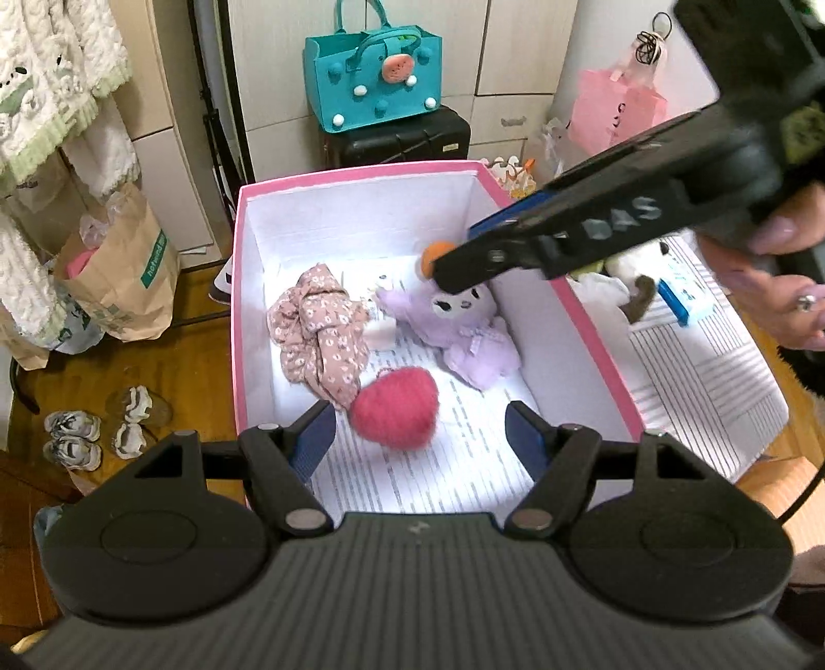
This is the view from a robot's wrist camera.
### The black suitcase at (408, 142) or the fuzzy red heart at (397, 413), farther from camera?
That would be the black suitcase.

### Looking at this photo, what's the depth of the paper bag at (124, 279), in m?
0.694m, roughly.

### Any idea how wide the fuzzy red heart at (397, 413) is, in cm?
That'd be about 5.9cm.

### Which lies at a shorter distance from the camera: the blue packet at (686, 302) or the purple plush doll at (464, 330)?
The nearer one is the purple plush doll.

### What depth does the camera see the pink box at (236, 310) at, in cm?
19.9cm from the camera.

